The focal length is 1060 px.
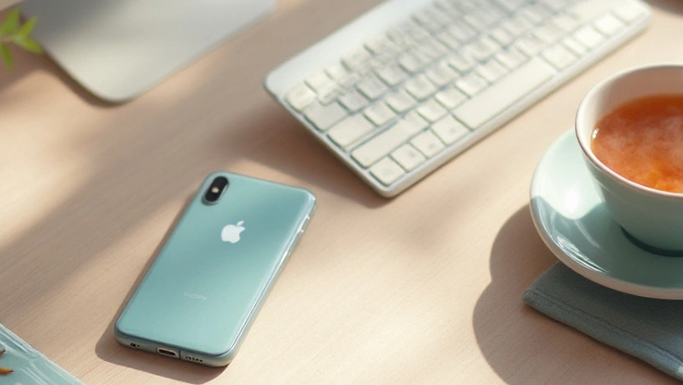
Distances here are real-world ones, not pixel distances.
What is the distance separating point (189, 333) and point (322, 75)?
0.25m

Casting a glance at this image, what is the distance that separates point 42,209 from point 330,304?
0.81 feet

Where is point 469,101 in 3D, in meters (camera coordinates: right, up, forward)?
(0.10, 0.07, 0.84)

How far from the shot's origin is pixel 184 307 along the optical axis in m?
0.73

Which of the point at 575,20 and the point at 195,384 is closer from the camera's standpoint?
the point at 195,384

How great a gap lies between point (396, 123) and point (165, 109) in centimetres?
20

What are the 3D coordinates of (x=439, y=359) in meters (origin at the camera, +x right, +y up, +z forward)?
(0.06, -0.11, 0.70)

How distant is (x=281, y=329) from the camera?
0.73 meters

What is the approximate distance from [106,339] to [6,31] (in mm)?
253

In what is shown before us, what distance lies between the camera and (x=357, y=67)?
867 millimetres

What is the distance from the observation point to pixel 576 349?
2.26ft

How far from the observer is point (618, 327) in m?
0.69

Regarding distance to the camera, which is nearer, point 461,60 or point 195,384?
point 195,384

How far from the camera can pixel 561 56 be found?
2.83 ft

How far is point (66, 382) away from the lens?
70 cm

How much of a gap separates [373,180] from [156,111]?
208mm

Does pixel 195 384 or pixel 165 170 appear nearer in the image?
pixel 195 384

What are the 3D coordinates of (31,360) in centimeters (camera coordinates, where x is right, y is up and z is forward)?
(-20, -11, 71)

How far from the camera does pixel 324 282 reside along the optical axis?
753mm

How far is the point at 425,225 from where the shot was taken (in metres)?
0.78

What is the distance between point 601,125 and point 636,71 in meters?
0.04
